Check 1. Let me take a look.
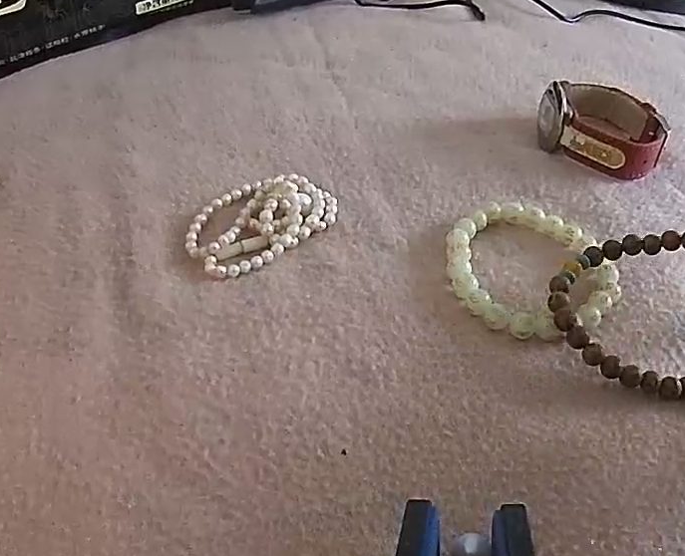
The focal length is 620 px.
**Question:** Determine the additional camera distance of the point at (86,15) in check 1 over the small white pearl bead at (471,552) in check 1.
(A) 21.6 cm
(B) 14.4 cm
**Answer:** (A) 21.6 cm

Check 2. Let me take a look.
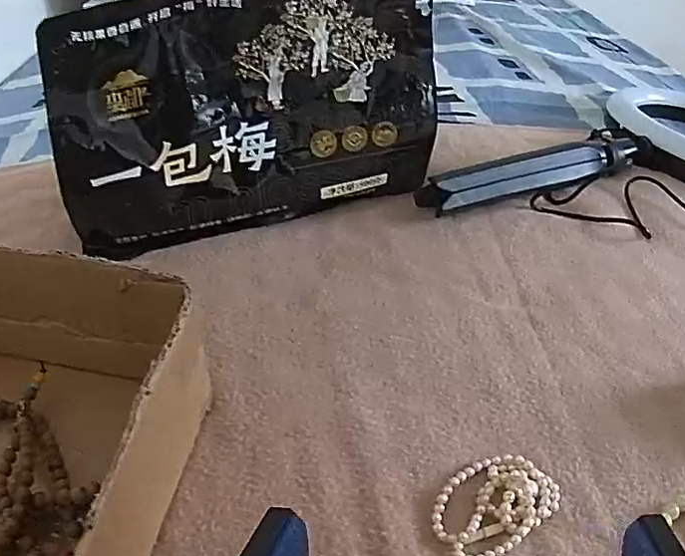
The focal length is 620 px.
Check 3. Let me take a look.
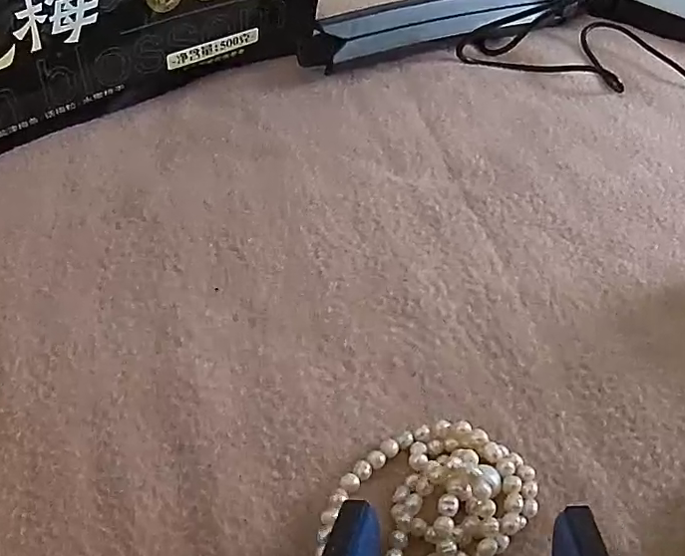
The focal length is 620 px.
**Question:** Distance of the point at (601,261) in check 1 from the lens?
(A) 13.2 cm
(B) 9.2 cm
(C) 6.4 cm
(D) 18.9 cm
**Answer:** (D) 18.9 cm

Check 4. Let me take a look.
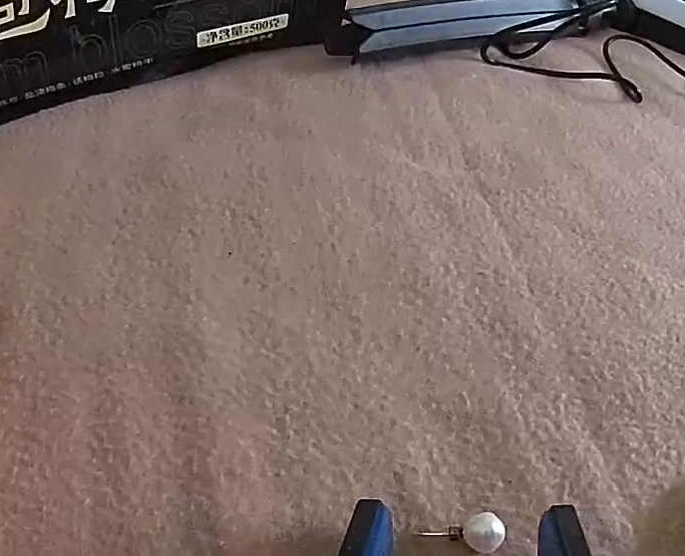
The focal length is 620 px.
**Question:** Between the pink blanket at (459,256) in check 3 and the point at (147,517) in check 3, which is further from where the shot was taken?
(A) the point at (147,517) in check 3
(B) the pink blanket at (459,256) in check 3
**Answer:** (B) the pink blanket at (459,256) in check 3

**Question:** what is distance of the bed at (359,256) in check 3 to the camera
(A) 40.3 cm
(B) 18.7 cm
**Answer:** (B) 18.7 cm

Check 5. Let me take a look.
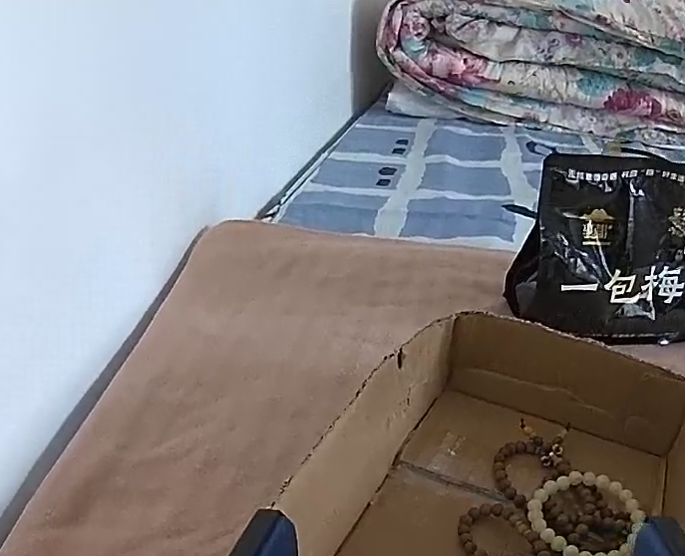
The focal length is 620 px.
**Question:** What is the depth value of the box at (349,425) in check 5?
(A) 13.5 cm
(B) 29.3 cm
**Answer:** (B) 29.3 cm

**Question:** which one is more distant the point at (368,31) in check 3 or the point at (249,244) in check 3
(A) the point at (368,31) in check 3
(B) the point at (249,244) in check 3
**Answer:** (A) the point at (368,31) in check 3

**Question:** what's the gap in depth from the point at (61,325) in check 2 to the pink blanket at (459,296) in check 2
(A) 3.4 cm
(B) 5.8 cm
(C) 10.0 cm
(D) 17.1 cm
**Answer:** (B) 5.8 cm

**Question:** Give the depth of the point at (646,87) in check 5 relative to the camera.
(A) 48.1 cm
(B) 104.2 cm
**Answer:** (B) 104.2 cm

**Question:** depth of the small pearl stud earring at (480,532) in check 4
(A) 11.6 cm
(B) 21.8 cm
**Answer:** (A) 11.6 cm

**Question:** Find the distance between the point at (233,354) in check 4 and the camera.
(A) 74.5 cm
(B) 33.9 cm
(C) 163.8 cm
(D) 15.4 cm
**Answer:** (D) 15.4 cm

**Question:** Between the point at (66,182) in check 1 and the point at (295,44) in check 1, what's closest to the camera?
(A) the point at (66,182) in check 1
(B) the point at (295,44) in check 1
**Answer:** (A) the point at (66,182) in check 1

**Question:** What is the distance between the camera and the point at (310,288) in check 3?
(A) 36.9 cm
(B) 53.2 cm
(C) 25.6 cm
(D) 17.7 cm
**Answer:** (D) 17.7 cm

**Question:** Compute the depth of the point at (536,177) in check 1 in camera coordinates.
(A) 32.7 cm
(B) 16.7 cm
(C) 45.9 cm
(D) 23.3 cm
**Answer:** (D) 23.3 cm

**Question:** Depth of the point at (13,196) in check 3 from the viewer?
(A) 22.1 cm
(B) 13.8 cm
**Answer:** (A) 22.1 cm

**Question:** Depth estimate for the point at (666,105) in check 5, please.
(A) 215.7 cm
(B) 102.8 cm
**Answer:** (B) 102.8 cm

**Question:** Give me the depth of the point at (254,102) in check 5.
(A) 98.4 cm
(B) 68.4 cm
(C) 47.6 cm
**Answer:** (B) 68.4 cm

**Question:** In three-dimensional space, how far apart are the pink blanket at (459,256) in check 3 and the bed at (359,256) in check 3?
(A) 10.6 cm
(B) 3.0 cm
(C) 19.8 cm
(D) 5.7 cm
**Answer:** (B) 3.0 cm

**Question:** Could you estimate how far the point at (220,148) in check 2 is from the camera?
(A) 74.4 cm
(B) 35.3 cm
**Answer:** (B) 35.3 cm

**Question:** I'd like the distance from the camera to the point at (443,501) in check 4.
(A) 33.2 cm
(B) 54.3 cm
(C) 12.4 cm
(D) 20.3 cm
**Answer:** (C) 12.4 cm

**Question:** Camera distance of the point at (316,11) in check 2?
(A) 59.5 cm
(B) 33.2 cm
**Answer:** (B) 33.2 cm

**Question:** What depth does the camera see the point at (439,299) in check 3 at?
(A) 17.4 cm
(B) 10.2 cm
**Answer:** (A) 17.4 cm

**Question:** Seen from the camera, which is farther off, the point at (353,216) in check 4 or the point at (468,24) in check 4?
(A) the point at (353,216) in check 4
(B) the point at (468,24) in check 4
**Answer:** (B) the point at (468,24) in check 4

